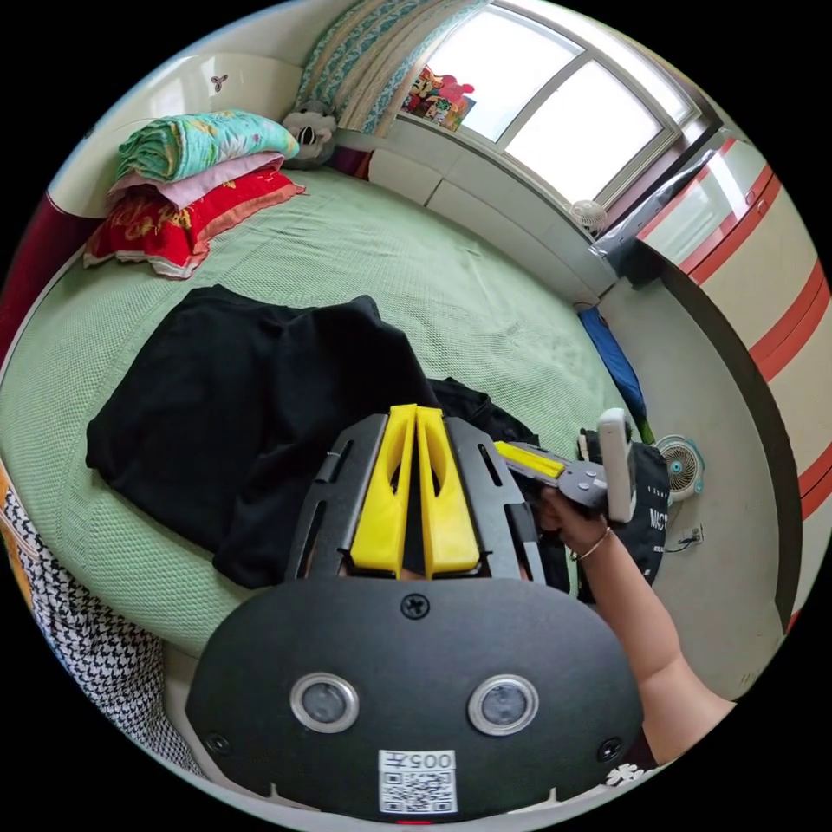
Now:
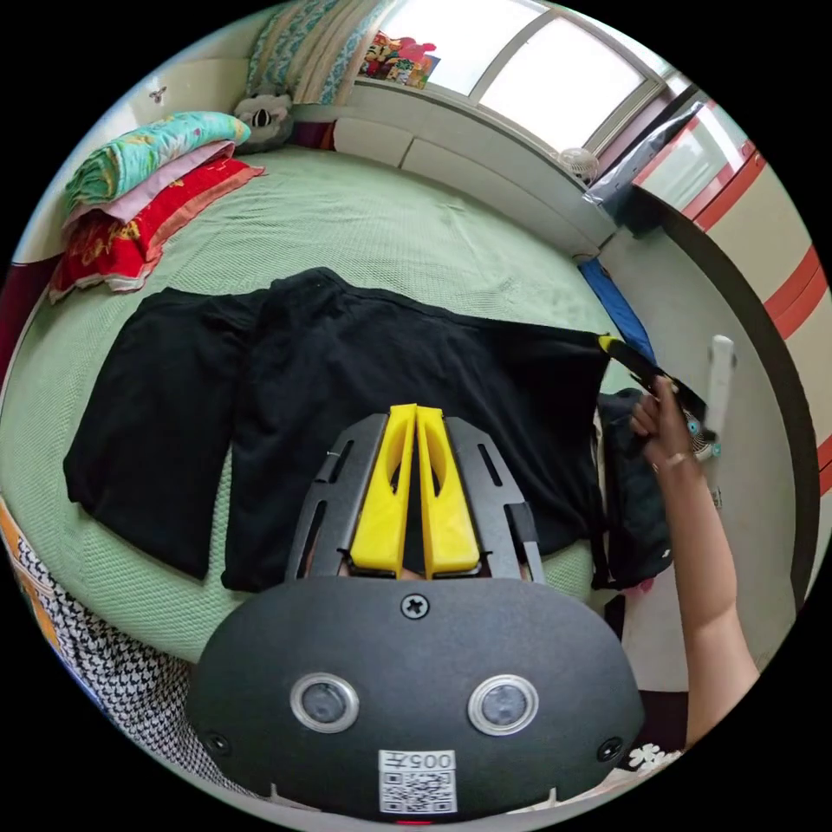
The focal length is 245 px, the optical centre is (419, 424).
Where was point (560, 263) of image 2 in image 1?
[562, 310]
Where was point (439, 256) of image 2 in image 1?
[458, 298]
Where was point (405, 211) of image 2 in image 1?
[430, 251]
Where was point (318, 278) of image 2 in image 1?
[362, 306]
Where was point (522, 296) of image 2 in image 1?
[526, 341]
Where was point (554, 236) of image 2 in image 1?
[558, 284]
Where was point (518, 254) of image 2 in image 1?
[525, 301]
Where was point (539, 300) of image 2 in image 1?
[541, 345]
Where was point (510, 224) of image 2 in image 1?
[520, 270]
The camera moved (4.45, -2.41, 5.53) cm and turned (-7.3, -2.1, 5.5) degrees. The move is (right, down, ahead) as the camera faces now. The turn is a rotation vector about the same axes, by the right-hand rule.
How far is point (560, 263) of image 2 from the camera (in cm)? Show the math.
Same point in image 1: (562, 310)
Lens distortion: too large to triangulate
Depth by eye ≈ 100.5 cm
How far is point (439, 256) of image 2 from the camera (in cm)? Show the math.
Same point in image 1: (458, 298)
Lens distortion: too large to triangulate
Depth by eye ≈ 52.3 cm
